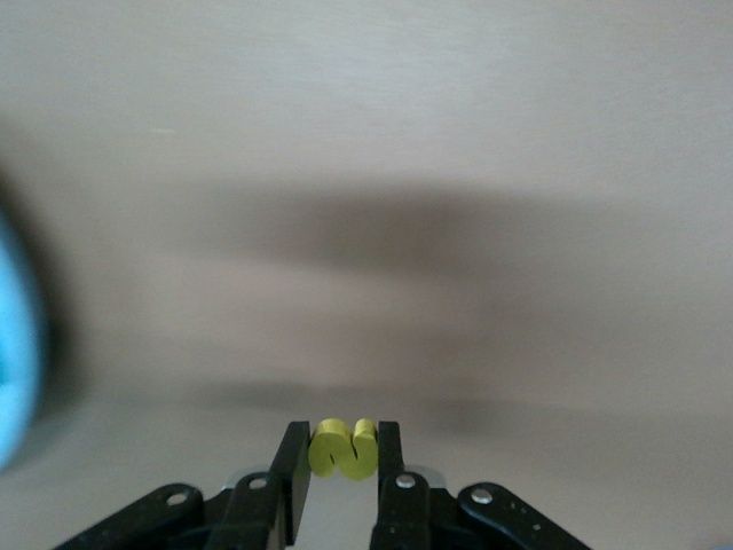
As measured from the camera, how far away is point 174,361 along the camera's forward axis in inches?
7.69

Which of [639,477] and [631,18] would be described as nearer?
[631,18]

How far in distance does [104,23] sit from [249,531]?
0.562 ft

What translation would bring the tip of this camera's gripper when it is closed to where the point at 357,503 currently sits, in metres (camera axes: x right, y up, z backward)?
(0.004, -0.046, -0.050)

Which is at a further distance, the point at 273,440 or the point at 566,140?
the point at 273,440

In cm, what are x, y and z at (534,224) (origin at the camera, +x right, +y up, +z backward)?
(6.3, 2.1, -17.0)

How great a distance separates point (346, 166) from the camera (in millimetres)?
167

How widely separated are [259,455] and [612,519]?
6.72 inches

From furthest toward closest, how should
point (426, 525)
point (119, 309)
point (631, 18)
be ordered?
point (119, 309)
point (631, 18)
point (426, 525)

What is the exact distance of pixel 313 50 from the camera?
6.12 inches

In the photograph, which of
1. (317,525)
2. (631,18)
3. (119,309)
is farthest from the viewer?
(317,525)

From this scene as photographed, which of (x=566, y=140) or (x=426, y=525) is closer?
(x=426, y=525)

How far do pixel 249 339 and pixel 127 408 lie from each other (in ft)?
0.230

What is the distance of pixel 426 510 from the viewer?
10.4 centimetres

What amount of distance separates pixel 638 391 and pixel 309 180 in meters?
0.164

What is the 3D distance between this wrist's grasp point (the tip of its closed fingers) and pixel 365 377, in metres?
0.036

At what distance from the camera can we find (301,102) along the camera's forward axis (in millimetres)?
161

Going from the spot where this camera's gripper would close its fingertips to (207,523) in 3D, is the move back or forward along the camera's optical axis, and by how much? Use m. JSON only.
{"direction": "back", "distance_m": 0.057}

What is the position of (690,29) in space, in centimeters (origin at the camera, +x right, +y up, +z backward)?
(10.7, 8.4, -14.8)

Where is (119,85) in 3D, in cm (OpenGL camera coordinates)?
(-9.2, 7.2, -16.2)

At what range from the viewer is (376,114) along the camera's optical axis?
161mm

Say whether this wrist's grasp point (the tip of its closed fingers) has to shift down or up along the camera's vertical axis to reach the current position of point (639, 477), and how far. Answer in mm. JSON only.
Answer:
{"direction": "down", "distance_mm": 28}

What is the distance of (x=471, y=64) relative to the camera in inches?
6.07

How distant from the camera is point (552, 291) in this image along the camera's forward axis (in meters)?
0.177

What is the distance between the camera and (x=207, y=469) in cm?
21.3

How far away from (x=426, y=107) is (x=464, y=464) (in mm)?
156

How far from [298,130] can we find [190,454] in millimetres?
158
